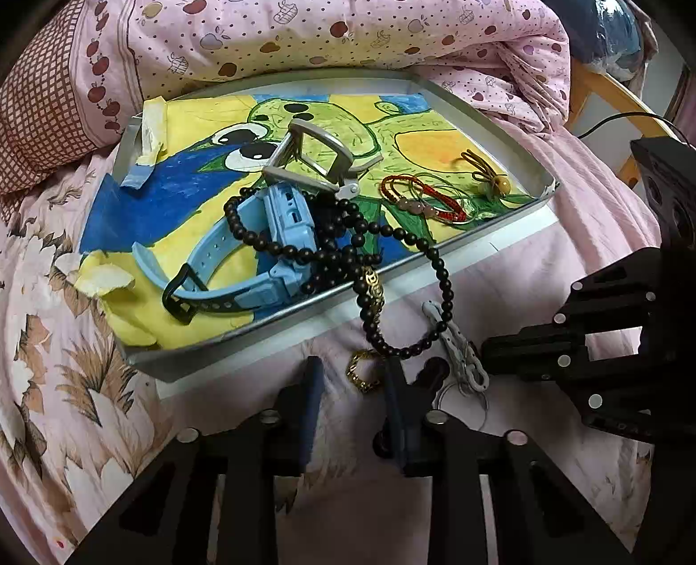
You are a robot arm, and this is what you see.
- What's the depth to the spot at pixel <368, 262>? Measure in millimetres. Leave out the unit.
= 113
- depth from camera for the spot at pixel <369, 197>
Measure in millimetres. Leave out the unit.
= 179
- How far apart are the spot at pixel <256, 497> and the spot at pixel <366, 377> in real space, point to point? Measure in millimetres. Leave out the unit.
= 78
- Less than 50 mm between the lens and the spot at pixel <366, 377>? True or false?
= false
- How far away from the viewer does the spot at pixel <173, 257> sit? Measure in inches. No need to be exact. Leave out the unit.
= 5
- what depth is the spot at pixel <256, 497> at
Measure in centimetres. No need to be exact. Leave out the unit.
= 5
